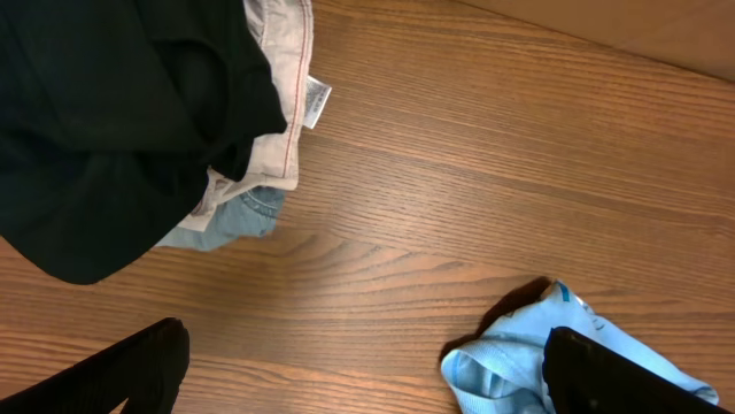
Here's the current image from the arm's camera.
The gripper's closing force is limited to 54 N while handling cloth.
1. how far away is the spot at 688,81 from the camera in this shot
(in centimeters) Format: JSON
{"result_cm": 41.8}
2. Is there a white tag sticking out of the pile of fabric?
Yes, a small white tag sticks out from the pale pink fabric.
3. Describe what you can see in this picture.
A wooden surface with visible grain fills most of the view. A pile of fabric with black, pale pink and denim-blue pieces is at the upper left, and a crumpled light blue cloth lies at the lower right. Two dark gripper fingers show along the bottom edge, and a plain brown surface crosses the top right corner.
4. For this photo, is the spot at 424,244 or the black garment seen at 105,128 closer to the camera? Format: JSON
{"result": "black garment seen at 105,128"}
5. need distance the black garment seen at 105,128 to the spot at 408,182
(in centimeters) Format: JSON
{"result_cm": 24.6}
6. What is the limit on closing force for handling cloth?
The closing force is limited to 54 N.
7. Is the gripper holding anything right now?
Nothing that can be seen.
